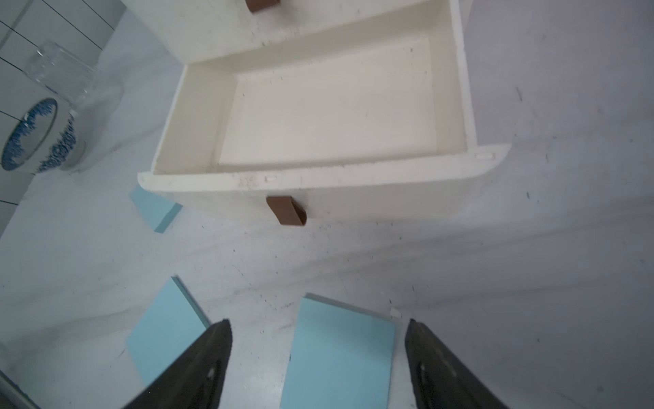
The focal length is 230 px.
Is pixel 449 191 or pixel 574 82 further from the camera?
pixel 574 82

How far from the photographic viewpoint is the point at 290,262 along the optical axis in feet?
0.70

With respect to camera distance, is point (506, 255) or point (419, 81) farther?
point (419, 81)

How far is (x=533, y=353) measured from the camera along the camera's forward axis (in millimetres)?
144

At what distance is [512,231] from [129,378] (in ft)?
1.20

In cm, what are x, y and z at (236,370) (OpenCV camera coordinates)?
(-7.0, 13.4, 19.8)

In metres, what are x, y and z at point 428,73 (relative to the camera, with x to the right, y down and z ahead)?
(0.105, -0.117, 0.216)

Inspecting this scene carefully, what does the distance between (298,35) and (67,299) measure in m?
0.40

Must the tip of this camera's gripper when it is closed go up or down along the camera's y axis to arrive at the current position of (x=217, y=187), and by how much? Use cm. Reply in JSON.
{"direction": "up", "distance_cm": 6.2}

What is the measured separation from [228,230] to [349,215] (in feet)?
0.45

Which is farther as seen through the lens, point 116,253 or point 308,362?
point 116,253

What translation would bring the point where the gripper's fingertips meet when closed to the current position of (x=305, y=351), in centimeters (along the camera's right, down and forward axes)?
(-1.0, 6.0, 9.0)

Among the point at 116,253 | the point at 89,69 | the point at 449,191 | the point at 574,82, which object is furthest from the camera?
the point at 89,69

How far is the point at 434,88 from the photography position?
204mm

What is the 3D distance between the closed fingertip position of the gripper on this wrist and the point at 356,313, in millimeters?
97

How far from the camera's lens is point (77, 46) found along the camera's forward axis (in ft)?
1.62

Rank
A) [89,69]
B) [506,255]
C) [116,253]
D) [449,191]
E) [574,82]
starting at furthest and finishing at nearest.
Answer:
1. [89,69]
2. [116,253]
3. [574,82]
4. [506,255]
5. [449,191]

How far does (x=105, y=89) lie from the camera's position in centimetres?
41.6

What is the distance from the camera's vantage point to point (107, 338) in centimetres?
25.4

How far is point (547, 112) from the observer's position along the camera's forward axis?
18.3cm

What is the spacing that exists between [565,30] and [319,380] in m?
0.34

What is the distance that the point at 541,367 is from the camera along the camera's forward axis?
14.0 centimetres

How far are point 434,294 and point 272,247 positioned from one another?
0.473ft

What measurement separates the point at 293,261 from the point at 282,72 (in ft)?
0.69

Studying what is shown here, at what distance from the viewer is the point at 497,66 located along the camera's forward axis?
208 millimetres

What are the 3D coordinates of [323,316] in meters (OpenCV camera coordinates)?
(0.004, 0.086, 0.189)

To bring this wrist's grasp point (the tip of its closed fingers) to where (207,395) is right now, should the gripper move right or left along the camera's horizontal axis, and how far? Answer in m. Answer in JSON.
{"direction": "left", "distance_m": 0.039}
